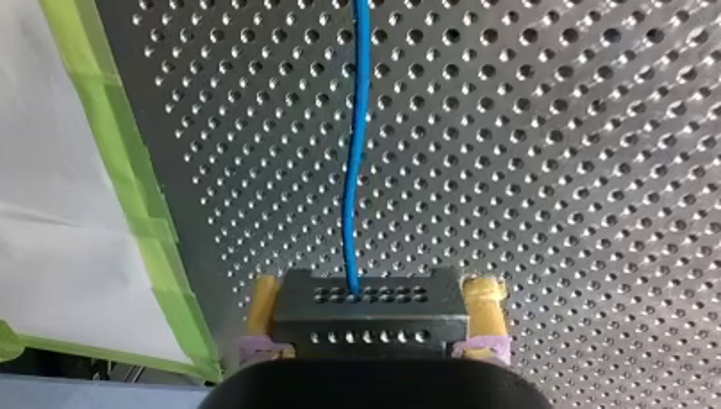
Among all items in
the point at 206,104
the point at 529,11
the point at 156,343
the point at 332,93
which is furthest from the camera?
the point at 156,343

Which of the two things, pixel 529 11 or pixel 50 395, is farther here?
pixel 50 395

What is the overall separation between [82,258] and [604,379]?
1.569 ft

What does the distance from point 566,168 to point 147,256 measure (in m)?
0.36

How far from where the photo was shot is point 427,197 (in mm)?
366

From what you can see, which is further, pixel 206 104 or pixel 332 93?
pixel 206 104

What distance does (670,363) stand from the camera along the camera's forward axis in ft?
1.35

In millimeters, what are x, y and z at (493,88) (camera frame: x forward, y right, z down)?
(306, 75, -66)

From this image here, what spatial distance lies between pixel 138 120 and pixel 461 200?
23.2cm

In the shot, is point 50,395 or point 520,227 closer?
point 520,227

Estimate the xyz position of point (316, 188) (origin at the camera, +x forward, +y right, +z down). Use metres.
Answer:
(0.384, -0.031, -0.011)

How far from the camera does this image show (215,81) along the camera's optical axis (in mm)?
350

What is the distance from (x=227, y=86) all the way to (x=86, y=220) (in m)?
0.22

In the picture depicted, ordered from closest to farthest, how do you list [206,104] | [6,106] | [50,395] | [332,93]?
1. [332,93]
2. [206,104]
3. [6,106]
4. [50,395]

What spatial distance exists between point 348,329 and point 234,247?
13.76 inches

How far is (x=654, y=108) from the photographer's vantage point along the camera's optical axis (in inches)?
11.46

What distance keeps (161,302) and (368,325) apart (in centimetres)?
45.9

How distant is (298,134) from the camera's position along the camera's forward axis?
0.36m

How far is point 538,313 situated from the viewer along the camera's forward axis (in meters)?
0.41

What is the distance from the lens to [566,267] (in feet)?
1.23

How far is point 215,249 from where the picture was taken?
45.3 centimetres

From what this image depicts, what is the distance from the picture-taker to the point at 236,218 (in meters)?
0.42

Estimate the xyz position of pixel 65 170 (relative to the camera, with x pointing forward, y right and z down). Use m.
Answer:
(0.441, -0.238, -0.027)
